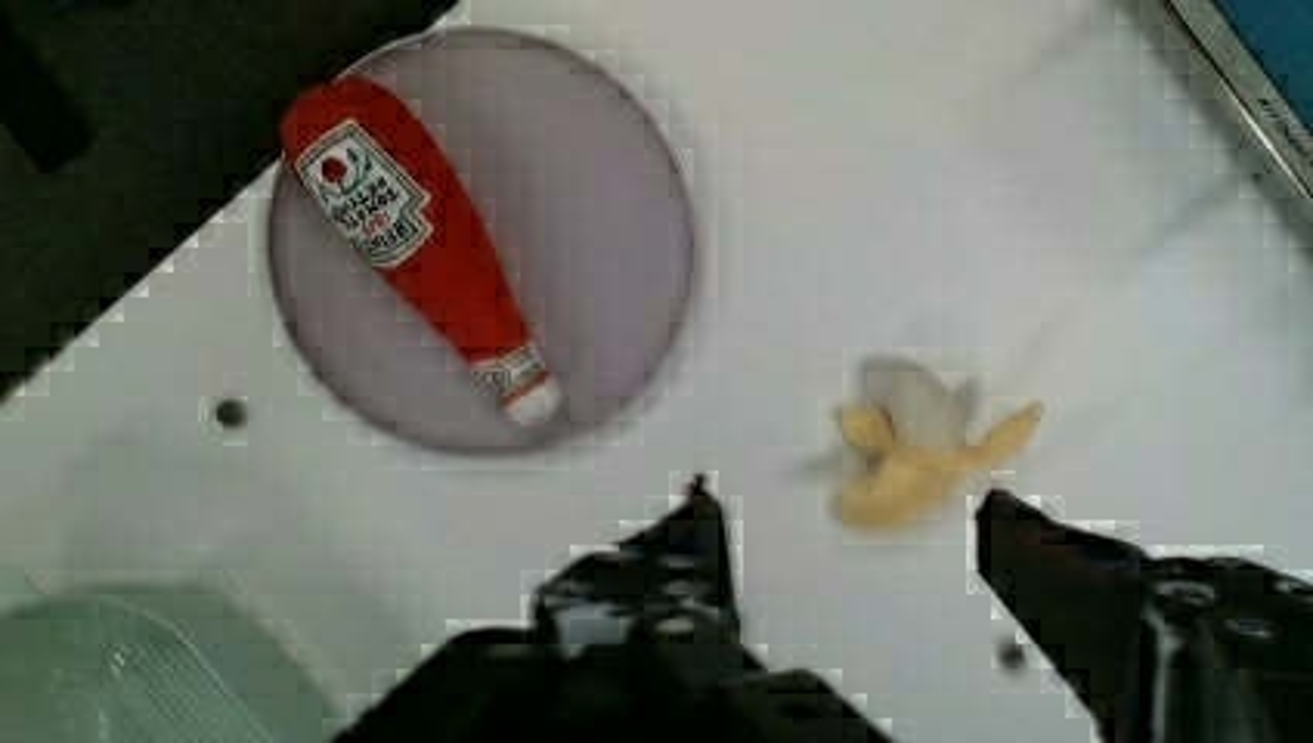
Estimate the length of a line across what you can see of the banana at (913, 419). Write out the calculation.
True size ≈ 6.7 cm
Edges: (889, 382), (956, 483)
Size in pixels = √((956 - 889)² + (483 - 382)²) = 121 px
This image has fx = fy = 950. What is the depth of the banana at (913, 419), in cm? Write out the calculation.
Distance = focal length · true size / size in pixels = 950 · 6.7 / 121 = 52.6 cm
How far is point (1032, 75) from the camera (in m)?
0.54
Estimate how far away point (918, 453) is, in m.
0.53
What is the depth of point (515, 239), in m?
0.52
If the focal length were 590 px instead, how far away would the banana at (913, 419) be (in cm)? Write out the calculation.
Distance = focal length · true size / size in pixels = 590 · 6.7 / 121 = 32.7 cm
